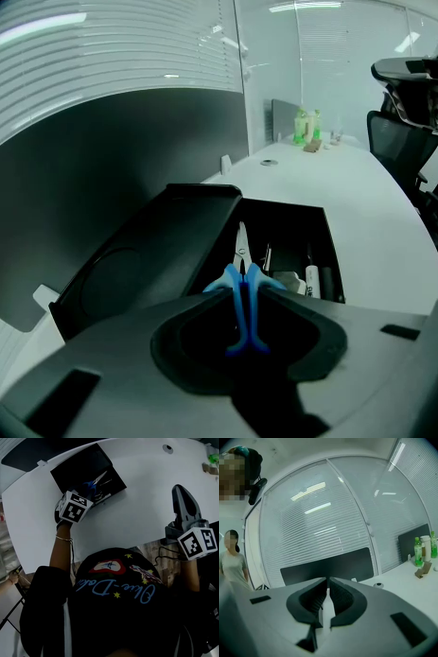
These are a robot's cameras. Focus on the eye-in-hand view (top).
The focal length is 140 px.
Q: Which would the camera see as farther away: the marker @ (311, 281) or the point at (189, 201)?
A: the point at (189, 201)
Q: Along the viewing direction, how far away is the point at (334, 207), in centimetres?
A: approx. 24.0 centimetres
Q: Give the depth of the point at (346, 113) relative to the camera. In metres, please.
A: approx. 0.856 metres
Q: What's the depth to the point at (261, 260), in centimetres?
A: approx. 18.5 centimetres
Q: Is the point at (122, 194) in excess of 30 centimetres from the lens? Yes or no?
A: no
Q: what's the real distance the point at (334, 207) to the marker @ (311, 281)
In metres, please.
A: approx. 0.201 metres
